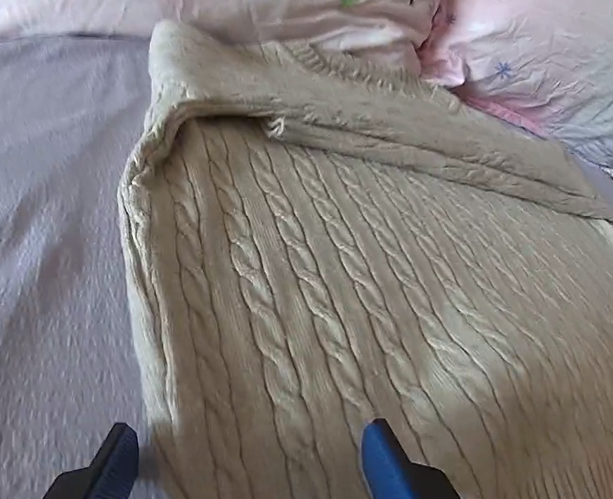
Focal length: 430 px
How far would I have to move to get from point [1, 238] to point [278, 313] in a straight line?
a) 6.3 centimeters b) 12.7 centimeters
Answer:
b) 12.7 centimeters
From where this photo was taken, how far away is point [79, 68]?
a) 13.7 centimeters b) 28.5 centimeters
Answer:
b) 28.5 centimeters
Tell me the distance between the camera and point [27, 217].
a) 10.3 centimeters b) 6.3 centimeters c) 27.8 centimeters d) 17.0 centimeters
Answer:
d) 17.0 centimeters
I want to know how far point [27, 217] is from point [79, 68].
a) 8.4 centimeters b) 3.9 centimeters c) 1.9 centimeters d) 17.8 centimeters
Answer:
d) 17.8 centimeters
Which object, point [513, 214] or point [112, 371], has more distance to the camera?
a) point [513, 214] b) point [112, 371]
Answer:
a) point [513, 214]
For this image, determine the depth of point [278, 313].
a) 16.8 centimeters b) 10.1 centimeters
Answer:
a) 16.8 centimeters
What's the camera depth reading for point [413, 417]?
a) 15.2 centimeters b) 7.3 centimeters
Answer:
a) 15.2 centimeters
